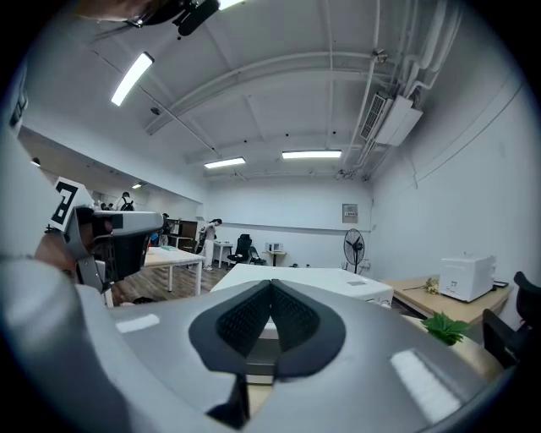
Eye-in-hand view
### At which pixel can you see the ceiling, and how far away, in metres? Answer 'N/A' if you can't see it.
column 279, row 102, 1.91 metres

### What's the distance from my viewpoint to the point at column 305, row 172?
3.78 metres

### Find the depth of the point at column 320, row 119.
2.13 metres

